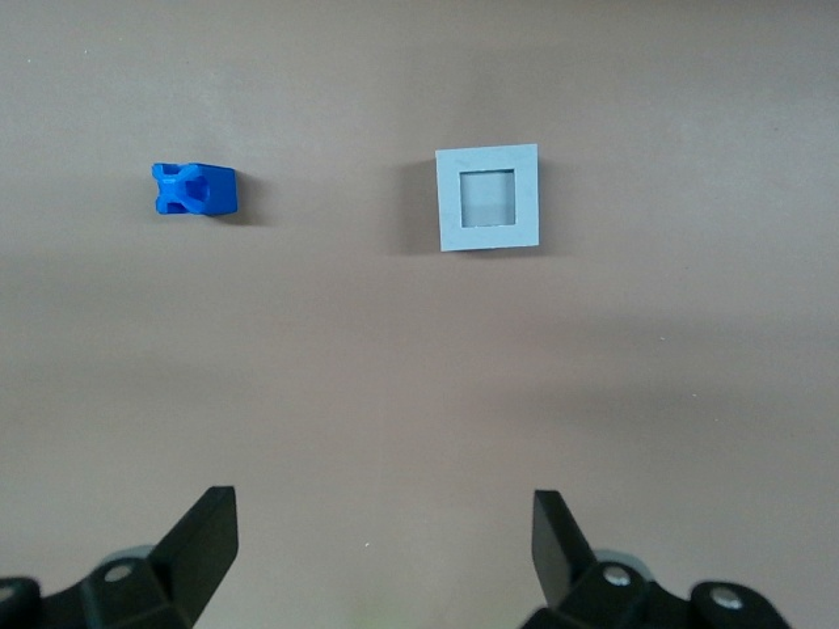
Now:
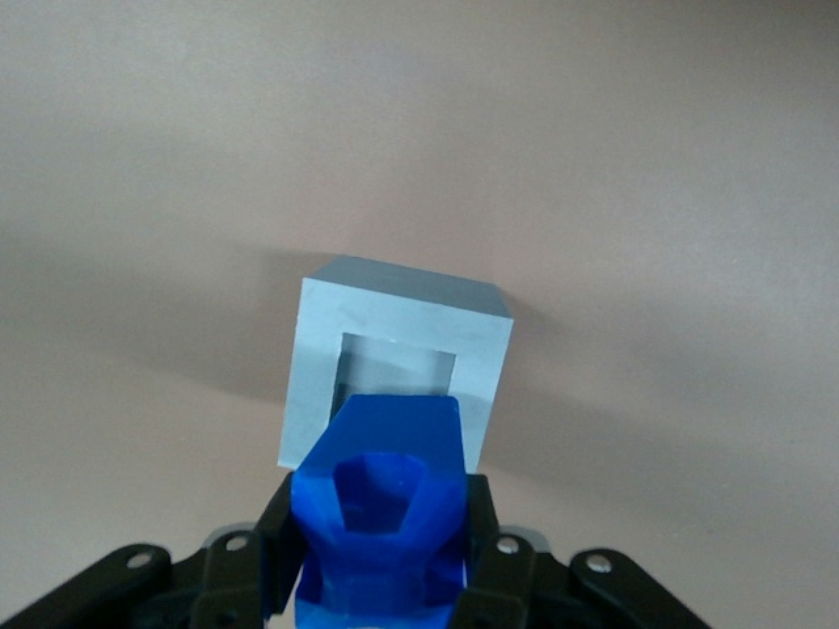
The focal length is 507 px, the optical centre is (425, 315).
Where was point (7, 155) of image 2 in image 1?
[256, 153]
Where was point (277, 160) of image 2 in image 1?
[394, 117]
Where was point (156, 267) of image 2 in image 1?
[341, 192]
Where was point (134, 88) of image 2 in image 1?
[314, 100]
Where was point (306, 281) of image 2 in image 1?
[437, 152]
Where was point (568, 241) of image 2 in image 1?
[556, 119]
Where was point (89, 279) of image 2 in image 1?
[307, 209]
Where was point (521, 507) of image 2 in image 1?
[571, 280]
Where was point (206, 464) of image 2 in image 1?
[387, 300]
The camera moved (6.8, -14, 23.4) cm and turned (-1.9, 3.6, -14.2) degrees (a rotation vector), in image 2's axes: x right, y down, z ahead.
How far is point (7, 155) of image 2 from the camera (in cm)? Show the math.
Match in image 1: (256, 153)
Lens distortion: small
Corrected for the turn = (256, 153) rotated by (1.9, -3.6, 14.2) degrees = (267, 89)
Parallax in x = 267 - 7 = 260 px
Pixels from centre = 267 - 425 = -158 px
Depth = (focal length * move right - pixels from centre * move ahead) / parallax = (507 * 6.8 - (-158) * 23.4) / 260 = (3447.6 - (-3697.2)) / 260 = 7144.8 / 260 = 27.5 cm
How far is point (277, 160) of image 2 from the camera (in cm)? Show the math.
Match in image 1: (394, 117)
Lens distortion: small
Corrected for the turn = (394, 117) rotated by (1.9, -3.6, 14.2) degrees = (414, 91)
Parallax in x = 414 - 277 = 137 px
Pixels from centre = 414 - 425 = -11 px
Depth = (focal length * move right - pixels from centre * move ahead) / parallax = (507 * 6.8 - (-11) * 23.4) / 137 = (3447.6 - (-257.4)) / 137 = 3705 / 137 = 27.0 cm
